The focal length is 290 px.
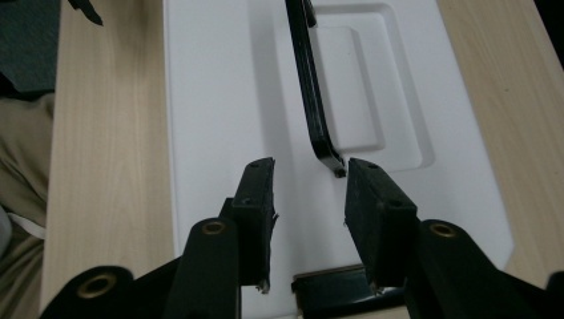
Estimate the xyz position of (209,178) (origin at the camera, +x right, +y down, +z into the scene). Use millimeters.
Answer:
(-37, 10, 148)

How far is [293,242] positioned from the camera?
142 mm

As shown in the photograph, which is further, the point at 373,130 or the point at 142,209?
the point at 142,209

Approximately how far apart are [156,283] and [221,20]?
0.160 meters

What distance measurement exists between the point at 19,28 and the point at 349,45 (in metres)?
1.347

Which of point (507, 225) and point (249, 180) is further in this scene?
point (507, 225)

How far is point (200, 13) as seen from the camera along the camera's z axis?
0.581 feet

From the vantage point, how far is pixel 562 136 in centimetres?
34.2

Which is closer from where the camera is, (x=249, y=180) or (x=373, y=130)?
(x=249, y=180)

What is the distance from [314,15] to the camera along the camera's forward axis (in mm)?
182

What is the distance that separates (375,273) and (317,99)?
0.076m

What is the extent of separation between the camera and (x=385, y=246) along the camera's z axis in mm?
75

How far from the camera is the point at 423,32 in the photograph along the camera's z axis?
0.185 metres

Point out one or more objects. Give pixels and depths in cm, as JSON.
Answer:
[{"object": "clasp", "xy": [329, 279], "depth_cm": 13.8}, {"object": "black handle", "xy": [310, 85], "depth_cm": 12.9}]

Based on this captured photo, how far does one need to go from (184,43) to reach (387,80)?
4.94 inches

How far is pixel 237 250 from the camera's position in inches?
2.49

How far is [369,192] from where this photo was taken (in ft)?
0.271

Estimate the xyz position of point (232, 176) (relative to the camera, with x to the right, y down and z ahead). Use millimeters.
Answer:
(-26, 9, 150)
